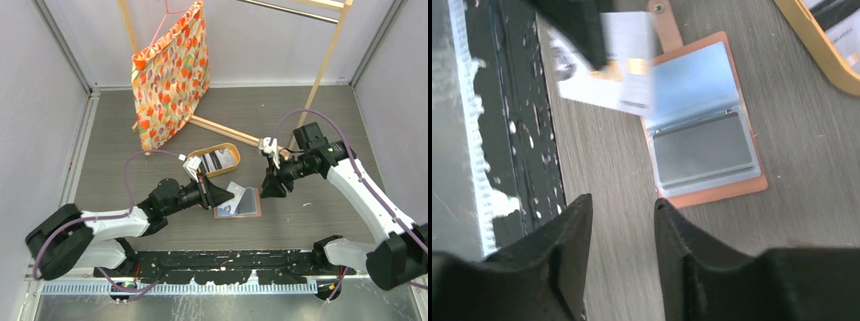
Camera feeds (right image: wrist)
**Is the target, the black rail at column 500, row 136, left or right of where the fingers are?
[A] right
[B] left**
[B]

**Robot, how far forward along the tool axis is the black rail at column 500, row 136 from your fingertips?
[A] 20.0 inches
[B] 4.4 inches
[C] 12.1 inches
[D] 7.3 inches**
[D]

